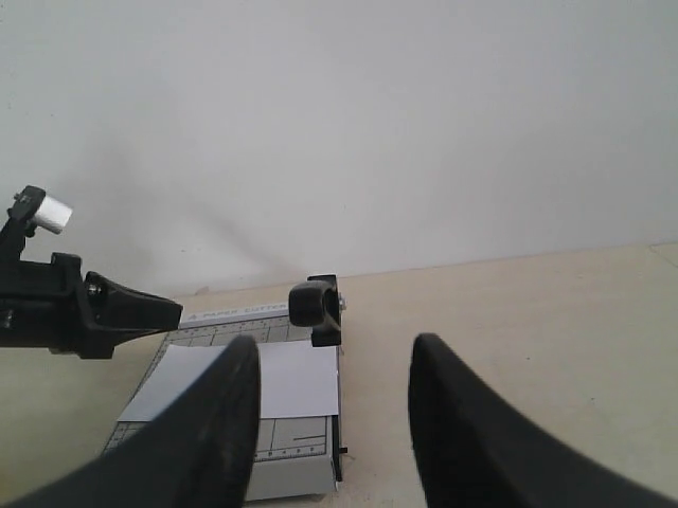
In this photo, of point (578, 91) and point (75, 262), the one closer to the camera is point (75, 262).
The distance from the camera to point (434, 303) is 25 inches.
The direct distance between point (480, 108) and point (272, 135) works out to 10 inches.
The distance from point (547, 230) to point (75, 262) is 22 inches.
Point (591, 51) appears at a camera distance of 23 inches.
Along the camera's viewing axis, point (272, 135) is 25 inches out.
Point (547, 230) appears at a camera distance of 27 inches.
